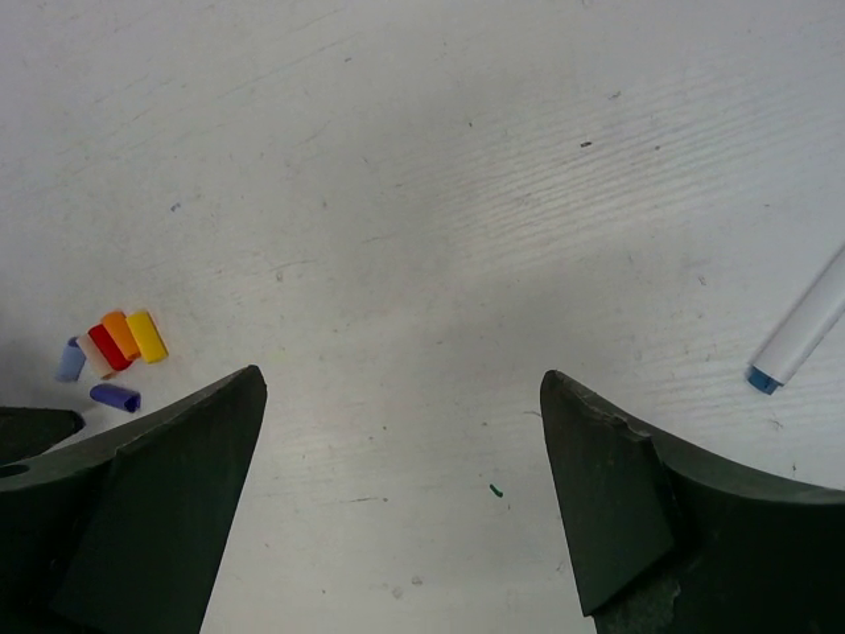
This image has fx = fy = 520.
- Before grasping the blue cap at <758, 379>, does the gripper need to go left? Write 1 for yes and 0 for no.
- 0
- How far into the scene is the blue cap at <758, 379>, counting from the camera?
- 21.0 centimetres
